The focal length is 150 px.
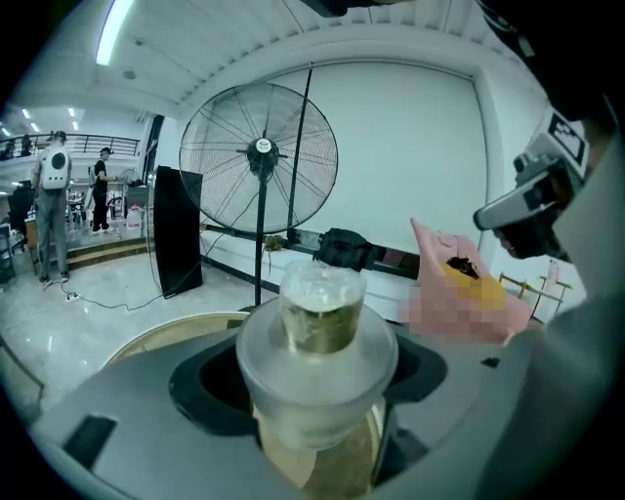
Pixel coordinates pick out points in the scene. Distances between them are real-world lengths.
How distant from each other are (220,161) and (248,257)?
3.714 ft

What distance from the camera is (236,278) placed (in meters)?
1.645

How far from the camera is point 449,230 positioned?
39.08 inches

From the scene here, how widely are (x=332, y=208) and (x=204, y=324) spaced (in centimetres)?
126.7

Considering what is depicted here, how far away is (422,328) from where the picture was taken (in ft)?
2.001

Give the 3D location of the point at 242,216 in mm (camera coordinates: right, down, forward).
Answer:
(-335, -160, 656)

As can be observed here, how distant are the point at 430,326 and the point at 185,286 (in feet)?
6.292

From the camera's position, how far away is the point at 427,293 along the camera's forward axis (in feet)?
2.040

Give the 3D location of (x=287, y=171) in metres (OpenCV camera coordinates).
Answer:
(-0.135, -0.421, 0.729)

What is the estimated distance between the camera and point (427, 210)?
104.5cm

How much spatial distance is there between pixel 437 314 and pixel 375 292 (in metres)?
0.603

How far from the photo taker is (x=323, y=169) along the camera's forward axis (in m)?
0.765

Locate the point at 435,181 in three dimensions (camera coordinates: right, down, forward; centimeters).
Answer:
(104.4, -58.6, 97.6)

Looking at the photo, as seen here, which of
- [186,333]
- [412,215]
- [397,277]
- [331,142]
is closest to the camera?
[186,333]

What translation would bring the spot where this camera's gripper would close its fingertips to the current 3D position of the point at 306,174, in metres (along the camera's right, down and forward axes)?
(-0.045, -0.470, 0.650)

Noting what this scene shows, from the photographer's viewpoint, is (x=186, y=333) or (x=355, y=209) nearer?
(x=186, y=333)

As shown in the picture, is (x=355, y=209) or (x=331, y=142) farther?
(x=355, y=209)

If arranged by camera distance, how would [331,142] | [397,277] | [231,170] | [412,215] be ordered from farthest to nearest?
[397,277], [412,215], [331,142], [231,170]

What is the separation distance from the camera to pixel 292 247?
1681 millimetres

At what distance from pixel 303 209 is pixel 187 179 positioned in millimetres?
583

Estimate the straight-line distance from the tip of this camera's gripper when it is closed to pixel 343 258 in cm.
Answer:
105.1

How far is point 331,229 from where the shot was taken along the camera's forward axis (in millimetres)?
1283

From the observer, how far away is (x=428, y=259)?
63.2 cm

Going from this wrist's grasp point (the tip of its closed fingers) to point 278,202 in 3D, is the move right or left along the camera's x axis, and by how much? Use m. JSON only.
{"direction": "left", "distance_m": 0.189}

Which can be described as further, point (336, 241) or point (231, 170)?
point (336, 241)

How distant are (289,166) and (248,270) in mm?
1247

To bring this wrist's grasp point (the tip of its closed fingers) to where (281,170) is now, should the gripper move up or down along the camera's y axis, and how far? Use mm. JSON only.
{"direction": "up", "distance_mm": 478}
